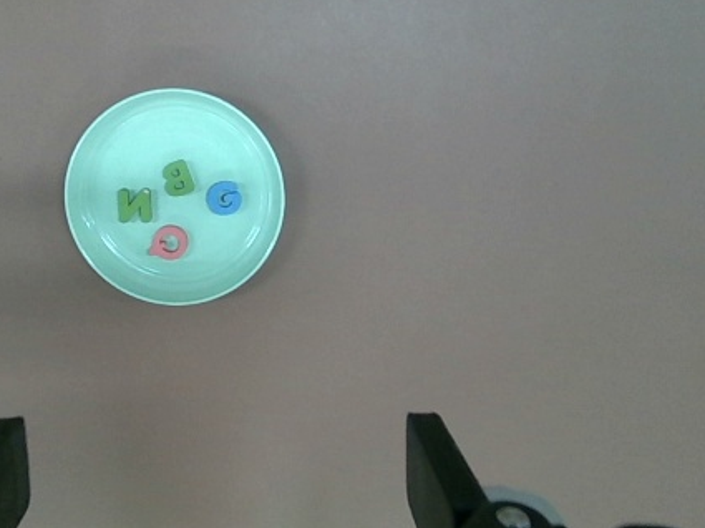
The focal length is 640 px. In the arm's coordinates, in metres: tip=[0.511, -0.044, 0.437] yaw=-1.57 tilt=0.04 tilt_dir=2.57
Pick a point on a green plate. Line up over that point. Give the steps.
Green plate: at (173, 181)
Going straight down, the gripper lands at: (254, 184)
Error right in the picture ≈ -0.074 m
Error up in the picture ≈ 0.004 m
Picture right, in the arm's axes = (cos(yaw), sin(yaw)) = (cos(-1.57), sin(-1.57)) = (0.001, -1.000)
Picture up, in the arm's axes = (-sin(yaw), cos(yaw)) = (1.000, 0.001)
Move = error right × picture right + error up × picture up = -0.074 × (0.001, -1.000) + 0.004 × (1.000, 0.001) = (0.004, 0.074) m
Target = tip + move = (0.511, -0.044) + (0.004, 0.074) = (0.515, 0.030) m
Length of the move = √(0.004² + 0.074²) = 0.074 m
Lined up already (within 0.02 m)? 0.074 ≥ 0.02, so no
